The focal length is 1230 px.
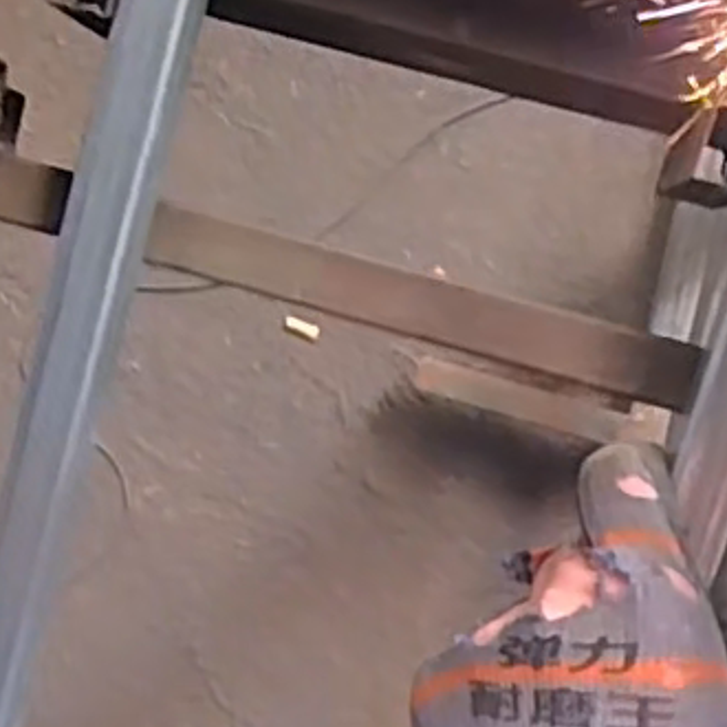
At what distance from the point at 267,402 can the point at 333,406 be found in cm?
6.5

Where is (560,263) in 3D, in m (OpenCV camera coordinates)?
(0.188, -0.094, 1.189)

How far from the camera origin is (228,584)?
121.3cm

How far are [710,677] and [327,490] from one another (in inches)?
36.08

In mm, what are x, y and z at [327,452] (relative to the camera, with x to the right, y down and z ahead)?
(-36, 88, 1200)

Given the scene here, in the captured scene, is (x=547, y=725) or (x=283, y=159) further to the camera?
(x=283, y=159)

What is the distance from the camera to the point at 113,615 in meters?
1.232

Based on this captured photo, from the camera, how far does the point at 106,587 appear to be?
4.052ft

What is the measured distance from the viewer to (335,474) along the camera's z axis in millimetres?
1204

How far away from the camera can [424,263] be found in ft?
3.958

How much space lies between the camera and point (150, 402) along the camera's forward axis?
1.215 meters

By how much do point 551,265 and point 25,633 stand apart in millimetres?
901

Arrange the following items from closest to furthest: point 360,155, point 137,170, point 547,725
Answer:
point 547,725 < point 137,170 < point 360,155

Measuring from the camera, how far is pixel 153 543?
122.7 centimetres

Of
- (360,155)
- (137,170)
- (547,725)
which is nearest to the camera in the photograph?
(547,725)

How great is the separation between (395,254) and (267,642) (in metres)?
0.404

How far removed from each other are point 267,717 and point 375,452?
28.4 centimetres

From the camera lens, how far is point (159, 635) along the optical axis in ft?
4.023

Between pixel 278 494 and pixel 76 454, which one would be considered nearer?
pixel 76 454

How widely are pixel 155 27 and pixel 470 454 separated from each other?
899mm

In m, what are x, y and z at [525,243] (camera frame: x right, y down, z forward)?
(0.154, -0.113, 1.189)

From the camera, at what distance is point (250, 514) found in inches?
47.68

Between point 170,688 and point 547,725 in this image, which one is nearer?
point 547,725
